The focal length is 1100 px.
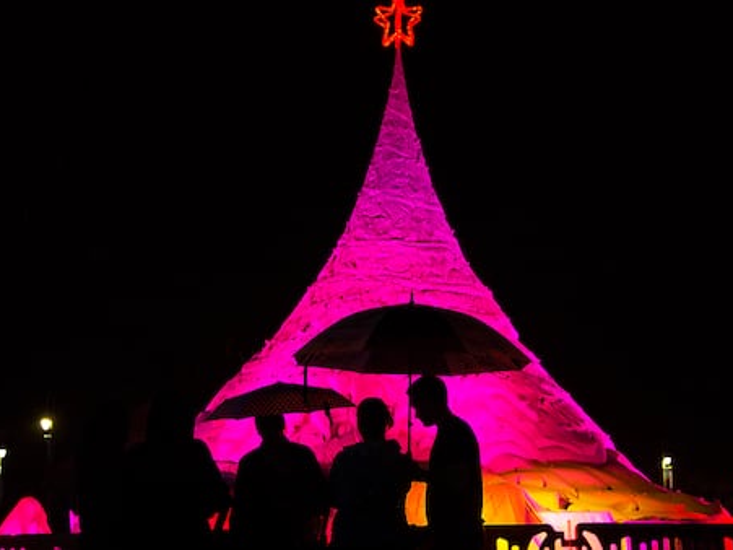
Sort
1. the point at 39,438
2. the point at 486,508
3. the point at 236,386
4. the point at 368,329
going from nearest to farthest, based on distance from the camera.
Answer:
the point at 368,329 → the point at 486,508 → the point at 236,386 → the point at 39,438

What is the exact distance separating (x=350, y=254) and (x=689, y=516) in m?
6.47

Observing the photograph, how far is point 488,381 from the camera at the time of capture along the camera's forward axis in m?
16.2

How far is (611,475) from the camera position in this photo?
1529cm

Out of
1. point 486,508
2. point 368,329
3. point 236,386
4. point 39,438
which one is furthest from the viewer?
point 39,438

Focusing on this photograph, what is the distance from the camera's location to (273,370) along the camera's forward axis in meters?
16.5

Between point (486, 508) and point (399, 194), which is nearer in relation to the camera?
point (486, 508)

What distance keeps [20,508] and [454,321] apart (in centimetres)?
862

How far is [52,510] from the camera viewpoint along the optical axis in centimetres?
790

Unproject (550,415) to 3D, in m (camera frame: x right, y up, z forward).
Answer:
(2.65, -2.03, 15.95)

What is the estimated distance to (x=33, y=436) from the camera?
28.9 m

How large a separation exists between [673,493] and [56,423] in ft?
55.5

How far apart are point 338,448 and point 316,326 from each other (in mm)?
2567

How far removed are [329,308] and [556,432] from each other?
3.93 metres

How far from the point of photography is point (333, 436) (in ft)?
50.2

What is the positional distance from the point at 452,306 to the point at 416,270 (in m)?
0.79

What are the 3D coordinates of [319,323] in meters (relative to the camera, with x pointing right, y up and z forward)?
(-0.72, -0.74, 16.93)

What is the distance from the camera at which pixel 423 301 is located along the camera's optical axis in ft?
55.7

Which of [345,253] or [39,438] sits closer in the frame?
[345,253]

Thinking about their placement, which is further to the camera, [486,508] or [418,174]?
[418,174]

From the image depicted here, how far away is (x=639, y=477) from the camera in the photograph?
15.7 m

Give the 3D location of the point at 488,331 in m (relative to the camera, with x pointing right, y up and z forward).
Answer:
(0.93, -0.43, 8.45)

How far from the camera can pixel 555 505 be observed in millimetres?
14219
